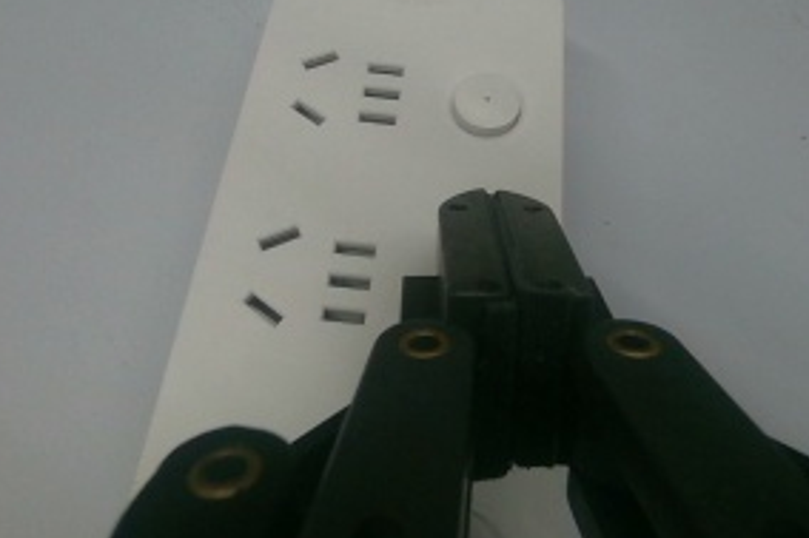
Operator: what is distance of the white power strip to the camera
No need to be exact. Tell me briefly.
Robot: Roughly 0.13 meters.
